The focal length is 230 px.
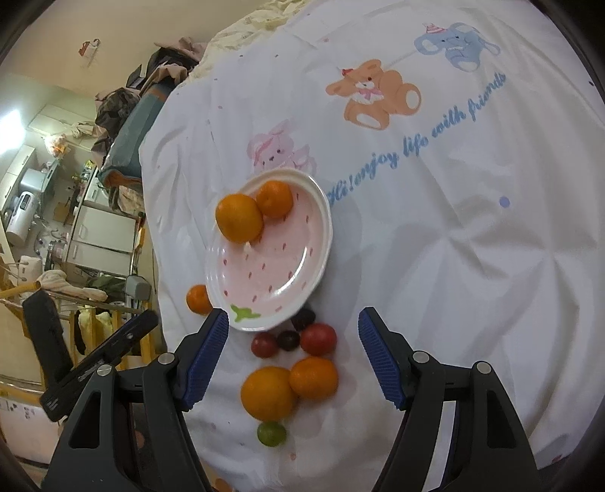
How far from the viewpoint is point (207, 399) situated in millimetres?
265

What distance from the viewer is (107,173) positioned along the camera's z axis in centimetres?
41.4

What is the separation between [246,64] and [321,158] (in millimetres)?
432

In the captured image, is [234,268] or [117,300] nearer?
[234,268]

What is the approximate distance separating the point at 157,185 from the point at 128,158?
0.423ft

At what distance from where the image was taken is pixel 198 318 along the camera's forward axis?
32.1cm

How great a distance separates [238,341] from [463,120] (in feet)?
1.177

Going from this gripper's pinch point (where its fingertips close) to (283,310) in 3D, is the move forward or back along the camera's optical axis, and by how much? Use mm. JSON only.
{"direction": "forward", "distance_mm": 95}

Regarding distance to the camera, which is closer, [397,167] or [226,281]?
[397,167]

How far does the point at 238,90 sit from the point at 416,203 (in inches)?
17.81

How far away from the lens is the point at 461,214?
15.6cm

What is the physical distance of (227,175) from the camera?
13.94 inches

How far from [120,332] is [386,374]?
205 millimetres

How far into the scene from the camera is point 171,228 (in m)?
0.415

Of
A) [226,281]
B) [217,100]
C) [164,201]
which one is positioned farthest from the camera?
[164,201]

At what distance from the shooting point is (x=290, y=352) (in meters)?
0.232

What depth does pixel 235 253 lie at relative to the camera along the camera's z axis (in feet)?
1.054

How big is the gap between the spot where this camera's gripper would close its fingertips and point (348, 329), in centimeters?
8.9

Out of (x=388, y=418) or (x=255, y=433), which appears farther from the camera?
(x=255, y=433)

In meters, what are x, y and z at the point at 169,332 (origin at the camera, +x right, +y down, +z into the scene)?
(-0.212, 0.136, 0.341)

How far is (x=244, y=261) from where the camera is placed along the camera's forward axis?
310 mm

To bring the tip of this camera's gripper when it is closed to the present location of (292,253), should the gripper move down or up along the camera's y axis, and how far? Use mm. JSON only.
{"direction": "up", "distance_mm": 35}

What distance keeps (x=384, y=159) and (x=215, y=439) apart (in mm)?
403

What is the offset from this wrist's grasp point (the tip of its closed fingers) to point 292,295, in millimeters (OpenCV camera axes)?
(-2, 8, 110)

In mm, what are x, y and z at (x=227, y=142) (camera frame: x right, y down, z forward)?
(-118, -196, 371)

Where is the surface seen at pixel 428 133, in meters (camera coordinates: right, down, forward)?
(0.134, -0.118, 0.181)

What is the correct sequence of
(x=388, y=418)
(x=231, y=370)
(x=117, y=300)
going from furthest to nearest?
(x=117, y=300) → (x=231, y=370) → (x=388, y=418)
